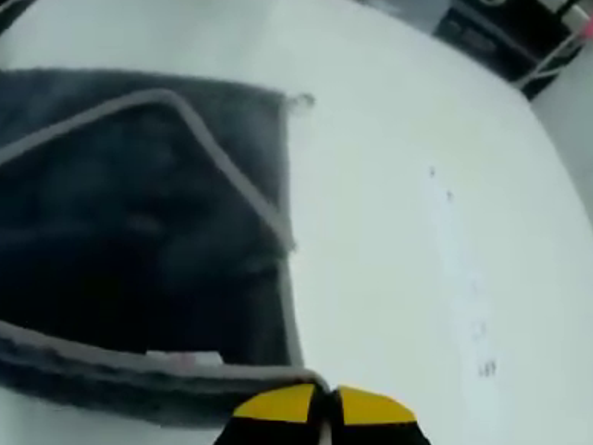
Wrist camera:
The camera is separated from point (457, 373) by 23.7 cm.
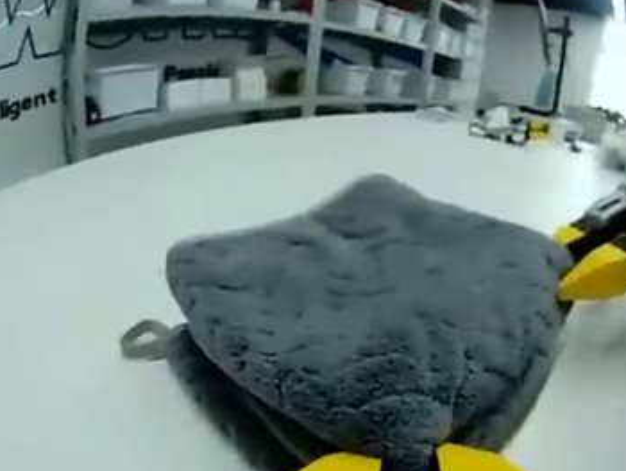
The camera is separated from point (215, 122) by 268.7 cm.
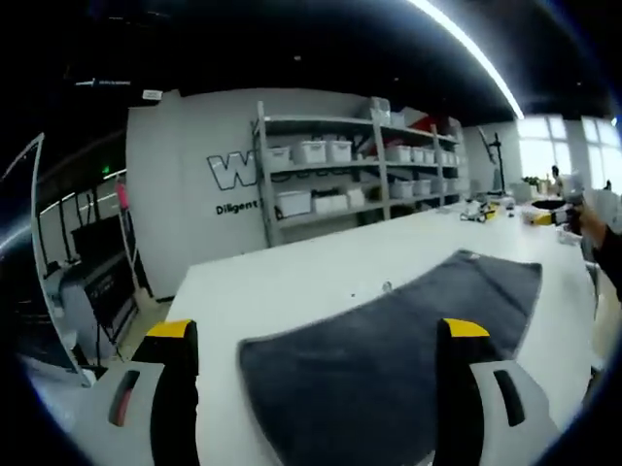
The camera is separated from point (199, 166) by 213.1 cm.
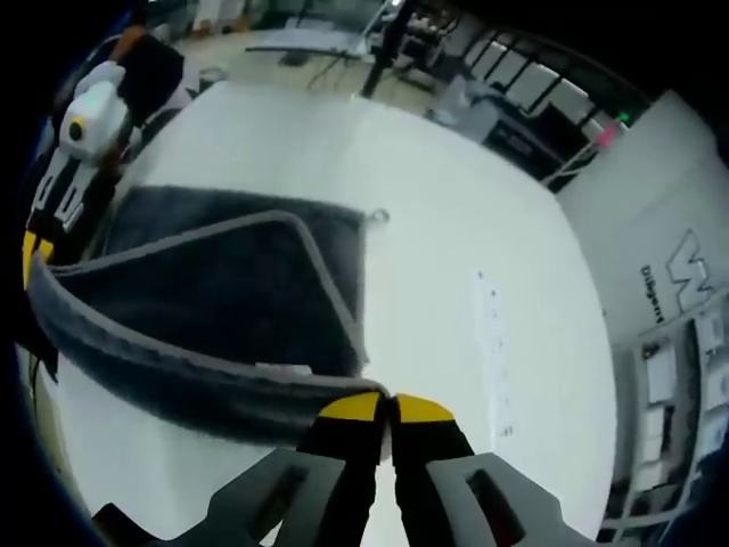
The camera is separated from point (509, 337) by 30.9 cm.
